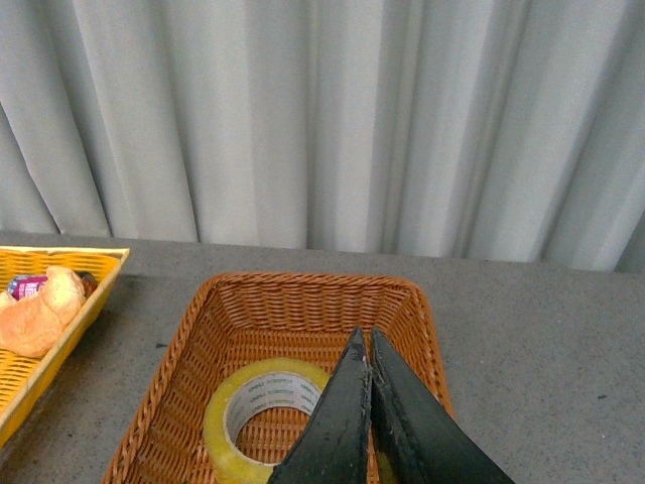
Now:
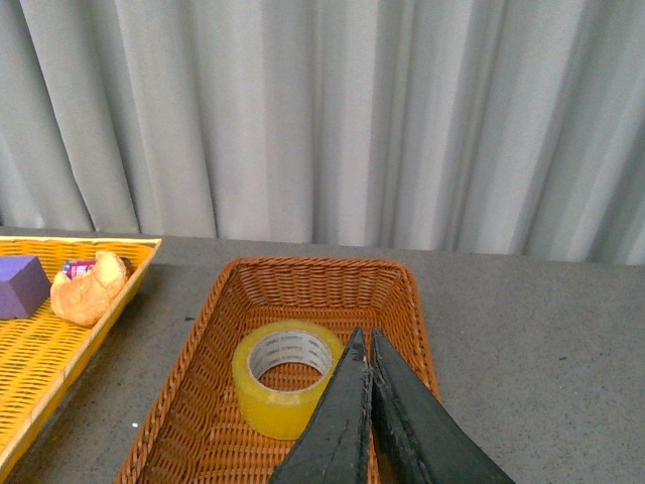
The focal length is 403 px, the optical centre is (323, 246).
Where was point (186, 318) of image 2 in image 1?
[158, 344]
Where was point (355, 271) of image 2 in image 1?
[356, 290]
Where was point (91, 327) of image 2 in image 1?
[39, 360]
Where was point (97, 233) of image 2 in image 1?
[60, 236]
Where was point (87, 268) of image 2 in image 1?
[38, 287]
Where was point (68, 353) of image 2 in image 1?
[9, 394]
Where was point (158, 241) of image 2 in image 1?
[126, 251]
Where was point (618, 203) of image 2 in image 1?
out of view
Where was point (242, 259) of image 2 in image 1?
[222, 276]
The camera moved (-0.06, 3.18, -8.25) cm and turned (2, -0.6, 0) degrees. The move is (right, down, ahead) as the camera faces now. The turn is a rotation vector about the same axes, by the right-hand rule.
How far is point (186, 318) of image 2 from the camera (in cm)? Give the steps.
In image 1: (158, 344)
Lens distortion: small
With the camera's turn undone = (158, 344) rotated by (-2, 0.6, 0) degrees = (161, 359)
Shift in y = 359 − 318 = 41 px
Pixels from centre = 359 − 246 = 113 px
Depth = (focal length × move down − pixels from centre × move ahead) ÷ shift = (403 × 3.18 − 113 × (-8.25)) ÷ 41 = (1281.54 − (-932.25)) ÷ 41 = 2213.79 ÷ 41 = 54.0 cm
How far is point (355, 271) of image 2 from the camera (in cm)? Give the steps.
In image 1: (356, 290)
Lens distortion: small
With the camera's turn undone = (356, 290) rotated by (-2, 0.6, 0) degrees = (360, 304)
Shift in y = 304 − 271 = 33 px
Pixels from centre = 304 − 246 = 58 px
Depth = (focal length × move down − pixels from centre × move ahead) ÷ shift = (403 × 3.18 − 58 × (-8.25)) ÷ 33 = (1281.54 − (-478.5)) ÷ 33 = 1760.04 ÷ 33 = 53.3 cm
